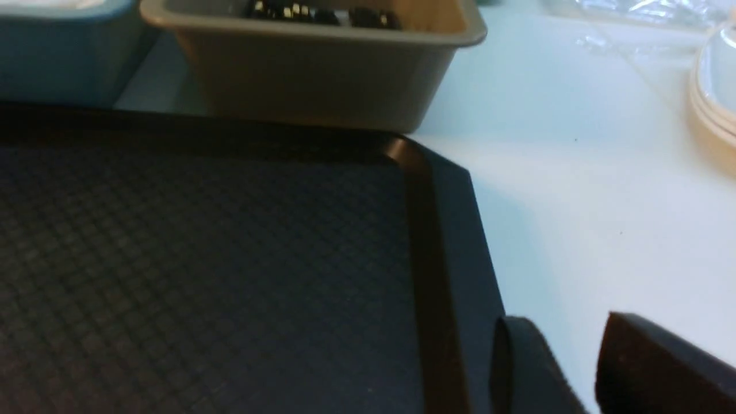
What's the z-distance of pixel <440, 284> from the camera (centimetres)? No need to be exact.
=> The z-distance from the camera to pixel <440, 284> is 27 cm.
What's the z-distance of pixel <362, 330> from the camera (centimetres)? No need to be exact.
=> The z-distance from the camera to pixel <362, 330> is 26 cm.
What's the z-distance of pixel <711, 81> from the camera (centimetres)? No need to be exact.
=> The z-distance from the camera to pixel <711, 81> is 45 cm.
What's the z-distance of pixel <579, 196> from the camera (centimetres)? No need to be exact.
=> The z-distance from the camera to pixel <579, 196> is 37 cm.
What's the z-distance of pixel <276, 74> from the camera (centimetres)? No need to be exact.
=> The z-distance from the camera to pixel <276, 74> is 35 cm.
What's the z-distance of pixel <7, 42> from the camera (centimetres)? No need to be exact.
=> The z-distance from the camera to pixel <7, 42> is 33 cm.
